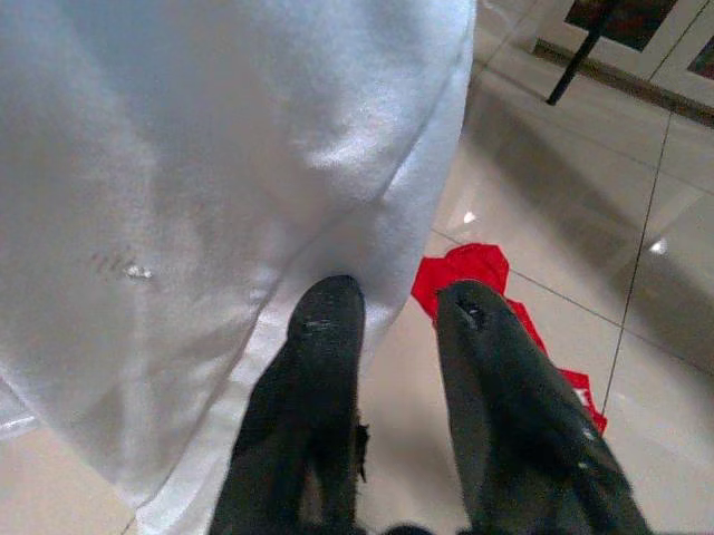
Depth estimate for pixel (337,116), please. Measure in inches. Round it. 3
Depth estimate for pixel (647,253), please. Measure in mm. 968
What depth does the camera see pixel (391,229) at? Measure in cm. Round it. 9
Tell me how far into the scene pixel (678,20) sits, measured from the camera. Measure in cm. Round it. 109
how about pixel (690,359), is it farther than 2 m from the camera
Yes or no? no
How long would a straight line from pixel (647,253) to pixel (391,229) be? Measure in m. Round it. 1.08
